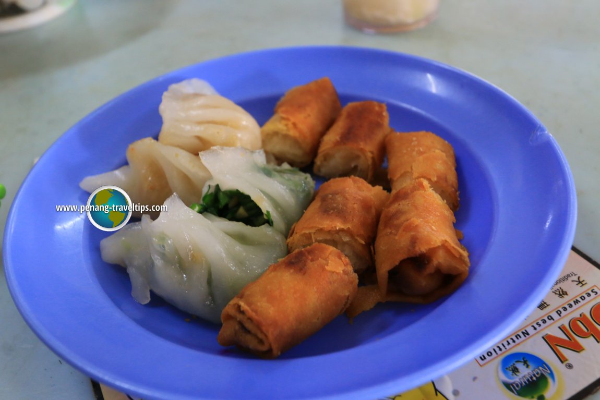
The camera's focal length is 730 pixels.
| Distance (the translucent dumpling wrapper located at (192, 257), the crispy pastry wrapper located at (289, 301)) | 48 mm |
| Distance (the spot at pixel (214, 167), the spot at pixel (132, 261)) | 50 mm |
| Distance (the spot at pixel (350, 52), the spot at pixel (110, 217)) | 148 mm |
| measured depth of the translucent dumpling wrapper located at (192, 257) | 278 mm |
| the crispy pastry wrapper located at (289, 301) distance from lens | 250 mm |
